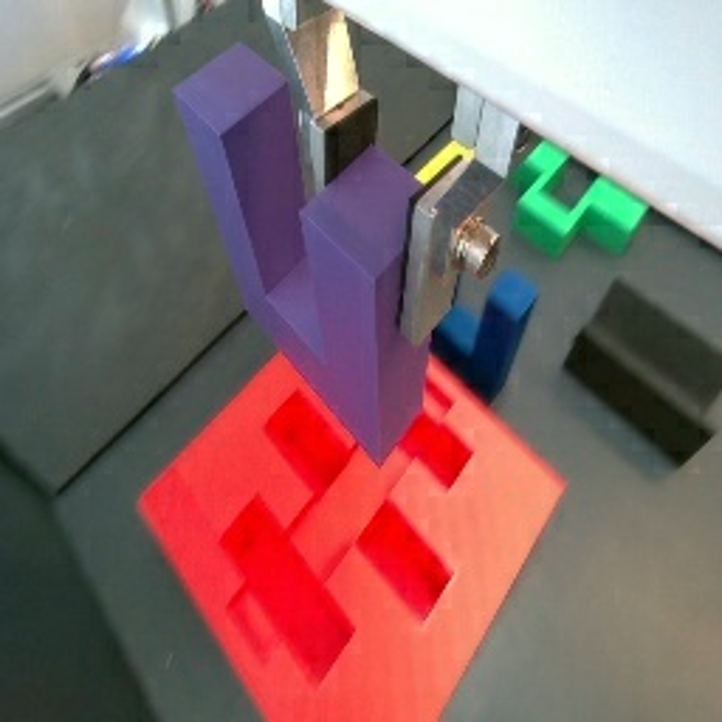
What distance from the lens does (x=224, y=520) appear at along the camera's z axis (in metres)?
0.325

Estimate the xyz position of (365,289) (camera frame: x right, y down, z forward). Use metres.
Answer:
(0.004, -0.016, 0.128)

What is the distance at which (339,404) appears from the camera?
0.201 metres

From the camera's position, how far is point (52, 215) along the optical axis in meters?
0.375

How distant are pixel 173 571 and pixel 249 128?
0.300 metres

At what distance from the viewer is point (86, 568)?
363 millimetres

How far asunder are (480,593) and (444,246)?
0.786 feet

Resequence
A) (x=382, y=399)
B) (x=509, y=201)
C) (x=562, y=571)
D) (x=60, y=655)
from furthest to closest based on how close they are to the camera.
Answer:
(x=509, y=201) > (x=562, y=571) > (x=60, y=655) > (x=382, y=399)

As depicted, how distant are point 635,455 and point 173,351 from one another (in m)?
0.443

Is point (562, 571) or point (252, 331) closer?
point (562, 571)

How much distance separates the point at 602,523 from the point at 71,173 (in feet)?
1.674

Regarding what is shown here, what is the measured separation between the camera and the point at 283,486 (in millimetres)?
336

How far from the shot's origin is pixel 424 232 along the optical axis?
0.379 feet

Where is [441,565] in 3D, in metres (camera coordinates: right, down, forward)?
(0.064, 0.108, 0.316)

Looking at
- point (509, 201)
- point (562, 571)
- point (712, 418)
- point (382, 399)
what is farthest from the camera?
point (509, 201)

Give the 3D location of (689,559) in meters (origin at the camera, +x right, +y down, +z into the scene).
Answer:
(0.277, 0.121, 0.359)

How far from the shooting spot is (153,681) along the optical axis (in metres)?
0.327

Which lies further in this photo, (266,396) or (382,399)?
(266,396)

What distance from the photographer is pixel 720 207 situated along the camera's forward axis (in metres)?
0.061

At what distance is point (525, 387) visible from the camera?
1.421ft

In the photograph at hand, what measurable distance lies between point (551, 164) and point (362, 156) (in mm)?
478

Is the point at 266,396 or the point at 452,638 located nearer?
the point at 452,638

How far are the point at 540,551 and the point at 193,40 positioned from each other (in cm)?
47.2
